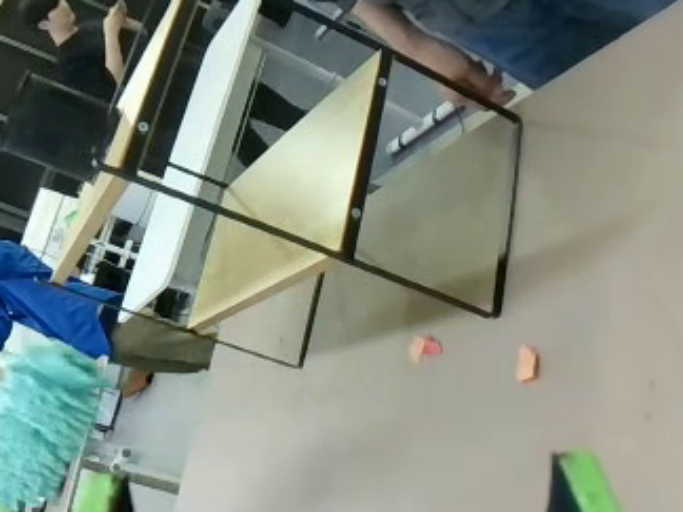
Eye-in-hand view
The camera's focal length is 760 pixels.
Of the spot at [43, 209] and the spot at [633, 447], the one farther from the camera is the spot at [43, 209].
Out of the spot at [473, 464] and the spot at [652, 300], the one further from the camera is the spot at [473, 464].
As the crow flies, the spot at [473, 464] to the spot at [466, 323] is 14 cm.
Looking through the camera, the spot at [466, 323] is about 69 cm away.
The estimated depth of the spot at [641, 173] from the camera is 54 cm.
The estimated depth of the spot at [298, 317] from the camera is 105 cm.
